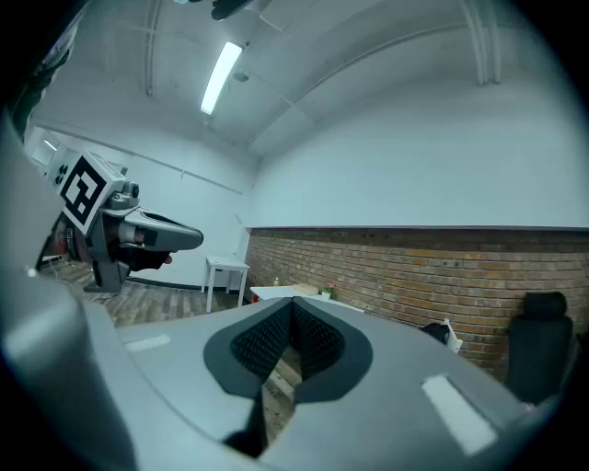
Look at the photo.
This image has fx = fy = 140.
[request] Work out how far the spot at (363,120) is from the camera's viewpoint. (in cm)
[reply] It's roughly 119.8 centimeters from the lens.
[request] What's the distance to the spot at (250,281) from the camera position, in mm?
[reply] Around 2393 millimeters.
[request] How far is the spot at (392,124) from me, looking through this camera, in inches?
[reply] I'd say 37.5 inches.
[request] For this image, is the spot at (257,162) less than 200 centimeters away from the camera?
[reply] No.
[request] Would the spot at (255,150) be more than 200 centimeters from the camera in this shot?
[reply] Yes.
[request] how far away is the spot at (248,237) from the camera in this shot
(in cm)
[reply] Its depth is about 282.8 centimeters.
